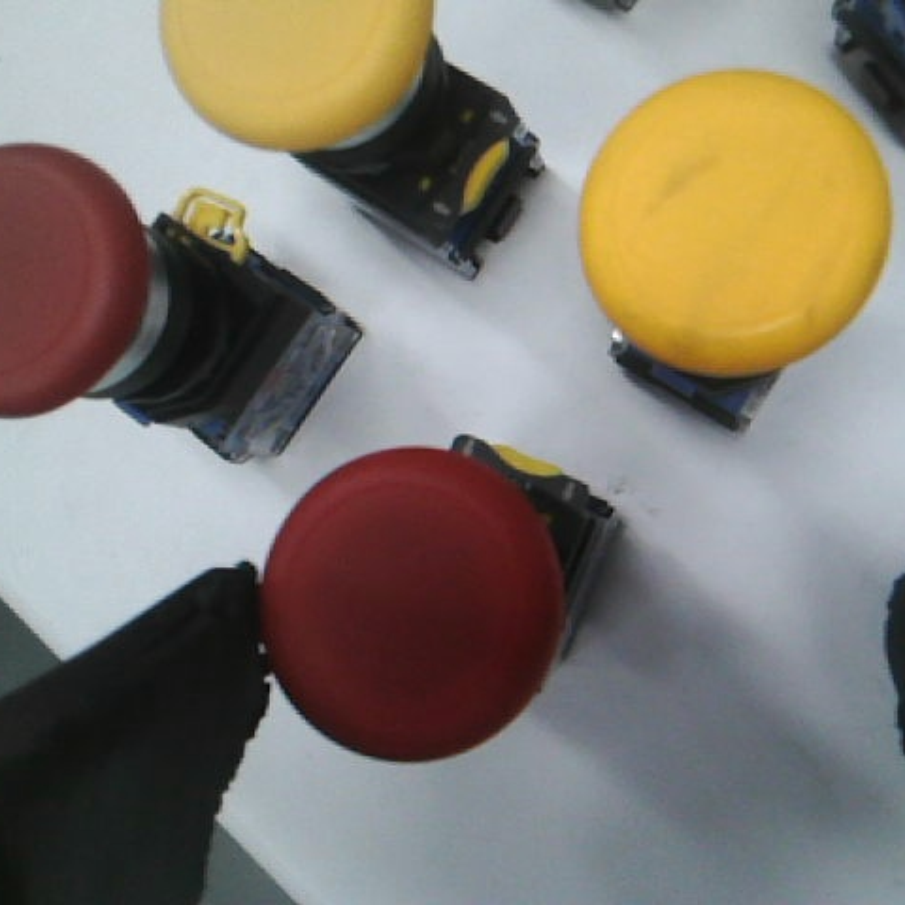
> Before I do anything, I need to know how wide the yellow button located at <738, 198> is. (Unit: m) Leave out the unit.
0.037
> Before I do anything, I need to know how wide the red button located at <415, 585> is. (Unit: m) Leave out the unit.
0.038
